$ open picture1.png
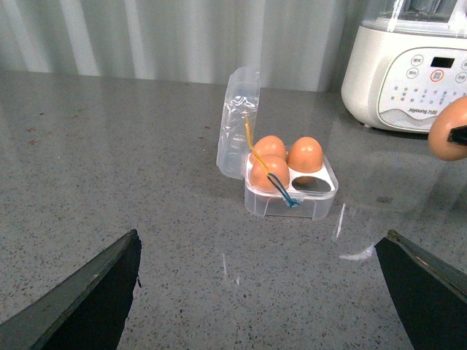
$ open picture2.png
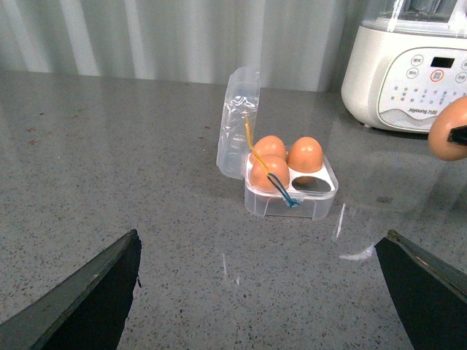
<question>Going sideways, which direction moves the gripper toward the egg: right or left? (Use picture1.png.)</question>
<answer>right</answer>
